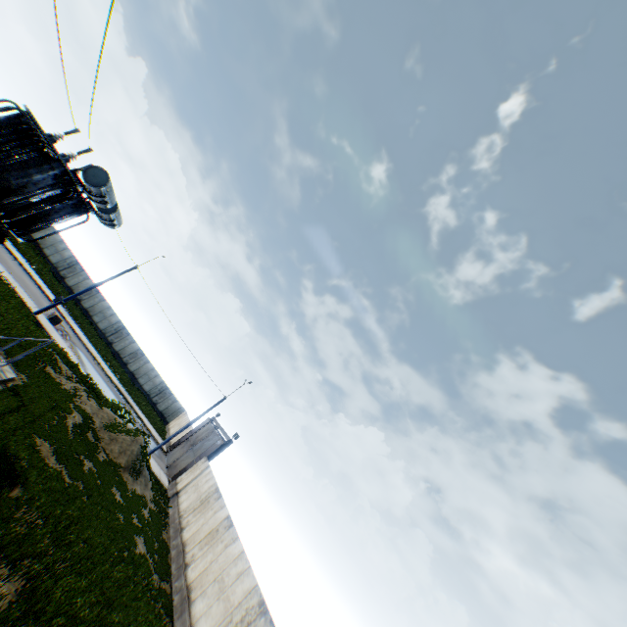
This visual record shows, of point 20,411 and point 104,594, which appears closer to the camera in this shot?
point 104,594

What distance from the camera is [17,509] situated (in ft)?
29.1

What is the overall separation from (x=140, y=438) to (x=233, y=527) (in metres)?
9.52

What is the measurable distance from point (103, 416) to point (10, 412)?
27.5ft

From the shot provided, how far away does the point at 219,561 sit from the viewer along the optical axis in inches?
607

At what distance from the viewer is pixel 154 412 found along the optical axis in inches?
1752

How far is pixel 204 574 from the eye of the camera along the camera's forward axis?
15.2 meters

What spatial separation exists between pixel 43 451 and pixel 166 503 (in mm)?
12757

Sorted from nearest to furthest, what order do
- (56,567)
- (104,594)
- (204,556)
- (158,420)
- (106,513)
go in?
(56,567) < (104,594) < (106,513) < (204,556) < (158,420)

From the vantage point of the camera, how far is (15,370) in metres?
15.1

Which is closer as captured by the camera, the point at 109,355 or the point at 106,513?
the point at 106,513

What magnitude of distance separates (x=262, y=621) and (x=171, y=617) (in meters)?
5.35

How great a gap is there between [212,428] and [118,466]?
1655 cm

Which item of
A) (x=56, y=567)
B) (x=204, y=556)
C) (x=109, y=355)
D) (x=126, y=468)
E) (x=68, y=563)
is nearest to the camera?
(x=56, y=567)

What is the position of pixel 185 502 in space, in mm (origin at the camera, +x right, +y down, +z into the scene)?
(-9259, 13657, 22703)

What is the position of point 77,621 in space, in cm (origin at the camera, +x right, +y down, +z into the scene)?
(-637, 833, 848)

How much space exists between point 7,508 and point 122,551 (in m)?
6.07

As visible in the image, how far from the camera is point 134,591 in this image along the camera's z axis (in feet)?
38.6

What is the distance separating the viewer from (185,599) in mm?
14398

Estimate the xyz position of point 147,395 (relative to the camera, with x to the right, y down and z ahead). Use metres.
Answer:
(-24.85, 12.24, 46.91)

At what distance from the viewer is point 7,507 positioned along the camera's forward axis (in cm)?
878

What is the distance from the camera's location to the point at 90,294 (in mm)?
45031

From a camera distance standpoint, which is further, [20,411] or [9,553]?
[20,411]
